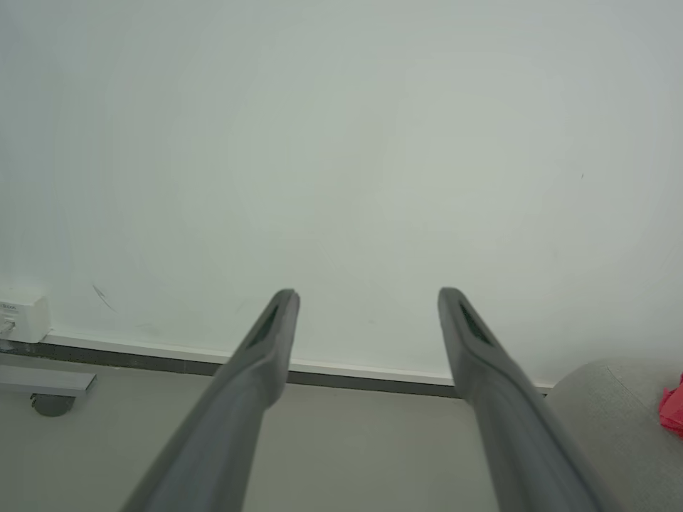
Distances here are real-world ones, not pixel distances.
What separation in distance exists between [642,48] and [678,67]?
89mm

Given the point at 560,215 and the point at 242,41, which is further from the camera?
the point at 560,215

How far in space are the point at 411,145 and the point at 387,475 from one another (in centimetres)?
62.1

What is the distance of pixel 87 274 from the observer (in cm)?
67.0

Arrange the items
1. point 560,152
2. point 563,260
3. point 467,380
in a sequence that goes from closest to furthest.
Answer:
point 467,380 < point 560,152 < point 563,260

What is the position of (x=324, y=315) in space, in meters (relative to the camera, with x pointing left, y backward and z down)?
(0.036, -0.746, 0.128)

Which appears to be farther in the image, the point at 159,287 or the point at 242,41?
the point at 159,287

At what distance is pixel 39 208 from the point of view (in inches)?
24.19

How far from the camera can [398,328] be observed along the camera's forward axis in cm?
77.5

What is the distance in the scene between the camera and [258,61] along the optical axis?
0.55 meters

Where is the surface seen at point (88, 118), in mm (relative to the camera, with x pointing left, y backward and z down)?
(398, -564, -217)

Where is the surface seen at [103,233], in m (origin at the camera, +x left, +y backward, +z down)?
(0.426, -0.640, -0.040)

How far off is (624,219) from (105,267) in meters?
1.05

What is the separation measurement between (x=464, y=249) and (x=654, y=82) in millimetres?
453

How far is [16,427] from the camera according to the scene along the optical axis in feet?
1.91

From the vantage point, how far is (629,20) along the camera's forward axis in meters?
0.55

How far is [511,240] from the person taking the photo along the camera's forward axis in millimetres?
705

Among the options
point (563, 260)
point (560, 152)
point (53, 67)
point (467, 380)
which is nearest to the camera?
point (467, 380)

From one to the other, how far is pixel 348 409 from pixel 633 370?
1.809 ft

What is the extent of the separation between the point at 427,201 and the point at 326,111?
0.24m

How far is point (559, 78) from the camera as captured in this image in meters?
0.58

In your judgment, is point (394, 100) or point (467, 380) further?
point (394, 100)

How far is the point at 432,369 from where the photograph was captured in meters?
0.83
